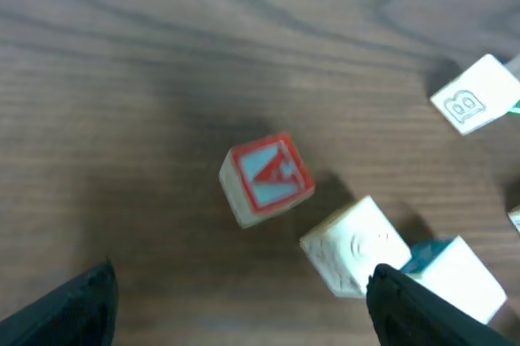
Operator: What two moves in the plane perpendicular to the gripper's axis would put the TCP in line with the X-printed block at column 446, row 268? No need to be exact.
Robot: 9 cm to the right; 3 cm down
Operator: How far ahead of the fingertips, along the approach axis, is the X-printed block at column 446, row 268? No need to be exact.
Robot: ~4 cm
